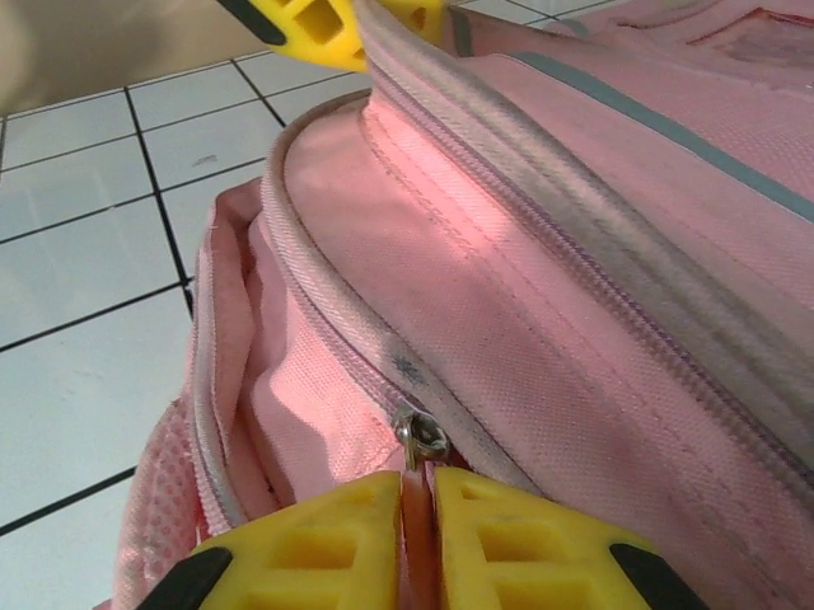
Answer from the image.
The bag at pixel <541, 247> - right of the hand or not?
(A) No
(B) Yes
B
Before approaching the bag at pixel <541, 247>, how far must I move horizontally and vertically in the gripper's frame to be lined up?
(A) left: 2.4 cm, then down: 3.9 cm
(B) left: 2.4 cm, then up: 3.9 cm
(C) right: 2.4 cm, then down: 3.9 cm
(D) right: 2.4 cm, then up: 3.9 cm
D
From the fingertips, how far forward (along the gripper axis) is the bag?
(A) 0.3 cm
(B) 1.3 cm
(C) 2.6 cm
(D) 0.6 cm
C
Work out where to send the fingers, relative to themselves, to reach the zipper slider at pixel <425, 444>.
Right: 0.1 cm, then up: 1.2 cm, then forward: 0.1 cm
